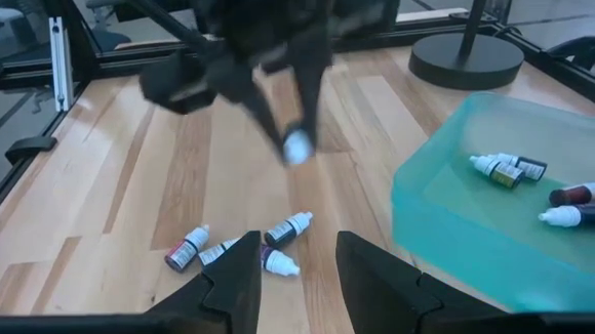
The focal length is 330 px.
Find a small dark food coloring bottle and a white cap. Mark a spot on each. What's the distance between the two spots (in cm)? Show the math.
Small dark food coloring bottle: at (500, 172), depth ~ 31.8 cm
White cap: at (281, 265), depth ~ 26.6 cm
Gap across the image ~ 22.6 cm
Depth gap = 31.8 - 26.6 = 5.2 cm
Total distance = sqrt(gap across the image**2 + depth gap**2) = sqrt(22.6**2 + 5.2**2) = 23.2 cm
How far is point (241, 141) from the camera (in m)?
0.419
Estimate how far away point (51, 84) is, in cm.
59.8
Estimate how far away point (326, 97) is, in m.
0.484
